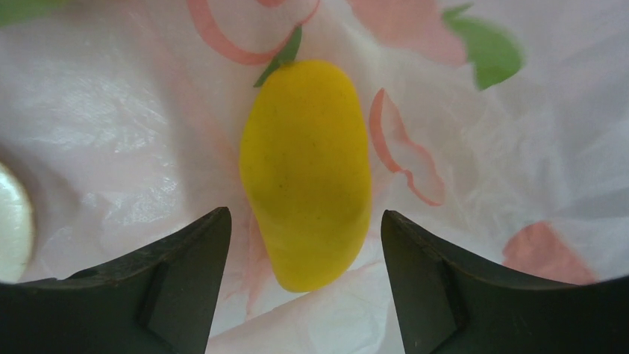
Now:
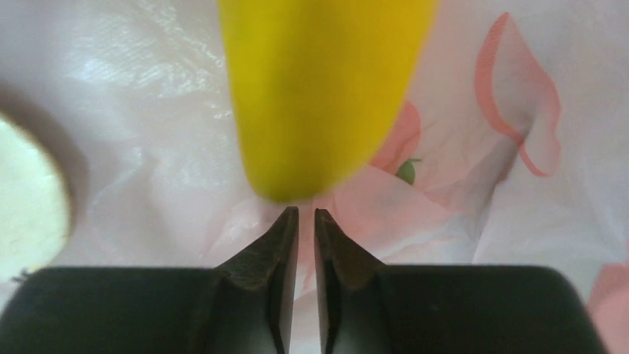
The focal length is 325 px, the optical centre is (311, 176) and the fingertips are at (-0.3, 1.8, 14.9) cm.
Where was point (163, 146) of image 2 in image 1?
[115, 189]
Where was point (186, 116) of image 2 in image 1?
[140, 165]
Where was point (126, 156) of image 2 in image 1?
[84, 199]
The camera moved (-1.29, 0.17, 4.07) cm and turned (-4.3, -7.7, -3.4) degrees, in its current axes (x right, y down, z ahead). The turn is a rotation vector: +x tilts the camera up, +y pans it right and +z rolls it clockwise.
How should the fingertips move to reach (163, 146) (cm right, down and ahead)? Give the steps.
In image 1: (115, 189)
Lens distortion: small
With the camera's turn undone = (115, 189) rotated by (4.3, 7.7, 3.4) degrees = (171, 155)
Disparity in y = 155 − 146 = 9 px, too small to triangulate
Depth by eye ≈ 13.7 cm
Right of the camera = (x − centre x) × depth ÷ focal length = (163 − 311) × 13.7 ÷ 325 = -6.2 cm
Down from the camera = (y − centre y) × depth ÷ focal length = (146 − 176) × 13.7 ÷ 325 = -1.3 cm
Offset = (right, down, depth) − fingertips = (-6.2, -1.3, 13.7) − (-0.3, 1.8, 14.9) = (-5.9, -3.1, -1.2) cm
Would the fingertips close on that exact spot? no
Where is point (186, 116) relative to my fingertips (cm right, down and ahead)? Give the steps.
In image 1: (140, 165)
Lens distortion: small, but the shift is too small to rely on once the turn is undone
Depth by eye ≈ 13.2 cm
Right of the camera = (x − centre x) × depth ÷ focal length = (186 − 311) × 13.2 ÷ 325 = -5.1 cm
Down from the camera = (y − centre y) × depth ÷ focal length = (116 − 176) × 13.2 ÷ 325 = -2.4 cm
Offset = (right, down, depth) − fingertips = (-5.1, -2.4, 13.2) − (-0.3, 1.8, 14.9) = (-4.8, -4.2, -1.7) cm
Would the fingertips close on that exact spot? no
